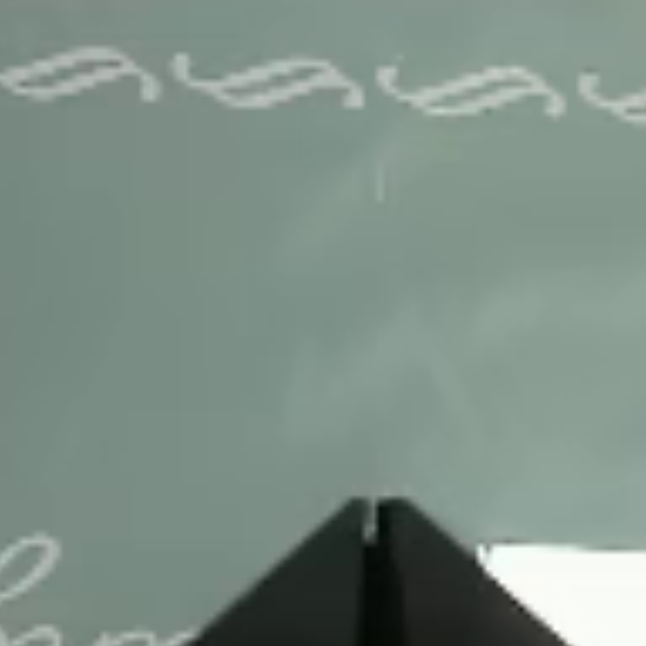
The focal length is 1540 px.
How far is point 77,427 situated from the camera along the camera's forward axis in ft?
1.013

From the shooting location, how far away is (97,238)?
290 millimetres

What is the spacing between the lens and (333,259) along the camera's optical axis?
29.4 centimetres

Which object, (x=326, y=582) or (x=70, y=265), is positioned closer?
(x=326, y=582)

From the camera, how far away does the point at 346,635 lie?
154 mm

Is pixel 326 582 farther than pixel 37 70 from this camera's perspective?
No

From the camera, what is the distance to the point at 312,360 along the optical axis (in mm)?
304

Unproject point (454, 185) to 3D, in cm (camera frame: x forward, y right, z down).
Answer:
(28.8, 2.5, -2.6)

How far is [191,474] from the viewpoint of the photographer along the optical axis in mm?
315

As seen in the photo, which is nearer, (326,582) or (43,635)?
(326,582)

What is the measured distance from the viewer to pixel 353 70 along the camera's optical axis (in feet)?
0.907

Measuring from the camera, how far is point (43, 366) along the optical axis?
11.90 inches

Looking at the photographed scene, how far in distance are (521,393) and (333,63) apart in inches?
3.09

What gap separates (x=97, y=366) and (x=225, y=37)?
7.2 cm

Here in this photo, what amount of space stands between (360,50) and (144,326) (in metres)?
0.069

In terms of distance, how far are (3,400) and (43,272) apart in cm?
2.9

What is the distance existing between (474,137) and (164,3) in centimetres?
6.2

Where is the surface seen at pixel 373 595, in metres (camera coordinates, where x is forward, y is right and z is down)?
(0.170, 0.006, 0.030)

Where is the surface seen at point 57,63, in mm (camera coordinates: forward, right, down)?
(274, -47, -46)

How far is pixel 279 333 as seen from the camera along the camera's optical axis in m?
0.301
